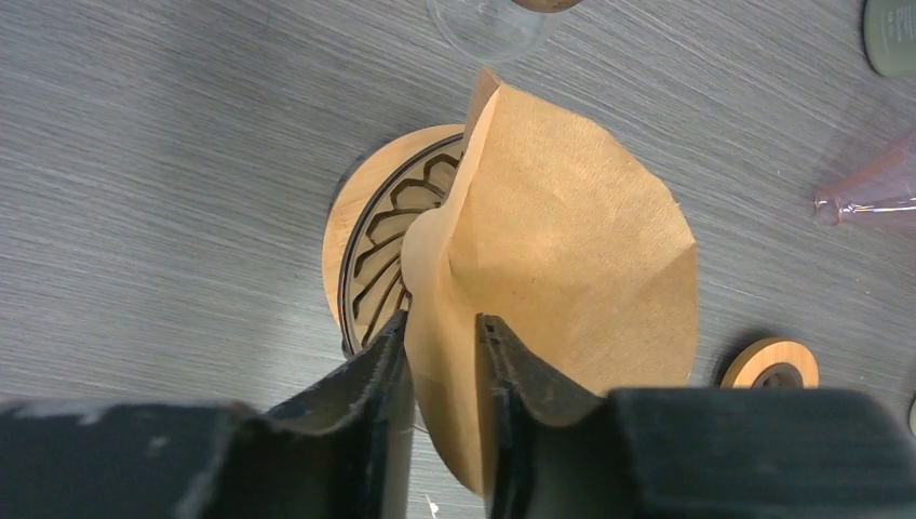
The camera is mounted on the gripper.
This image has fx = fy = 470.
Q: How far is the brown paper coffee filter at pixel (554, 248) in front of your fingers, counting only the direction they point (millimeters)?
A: 12 mm
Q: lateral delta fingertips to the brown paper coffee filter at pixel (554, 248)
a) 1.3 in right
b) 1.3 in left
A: a)
